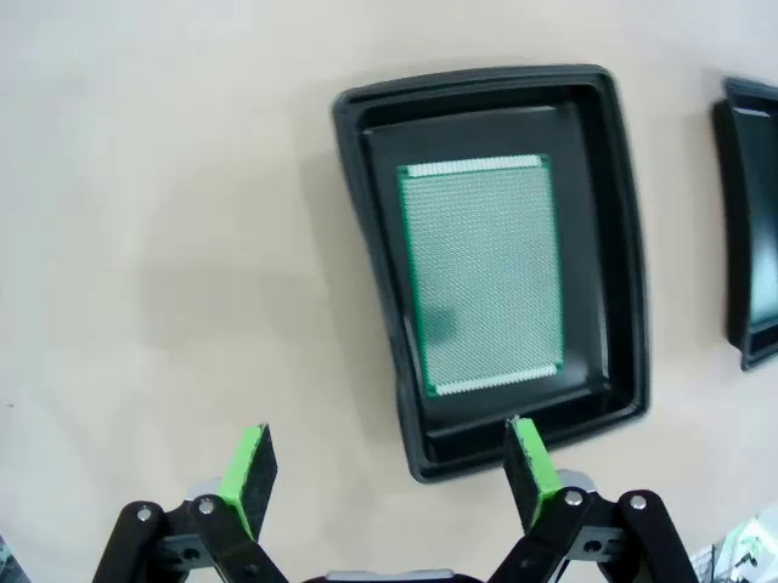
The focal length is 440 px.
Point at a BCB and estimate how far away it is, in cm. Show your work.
Location: (483, 273)
Opposite edges: (472, 159), (499, 386)
Apparent span = sqrt((499 - 472)^2 + (386 - 159)^2) = 229 px
True span: about 12.2 cm
Depth = focal length * true span / apparent span = 440 * 12.2 / 229 = 23.4 cm
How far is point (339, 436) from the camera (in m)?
0.23
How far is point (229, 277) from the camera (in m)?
0.21
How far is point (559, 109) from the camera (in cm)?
20.7
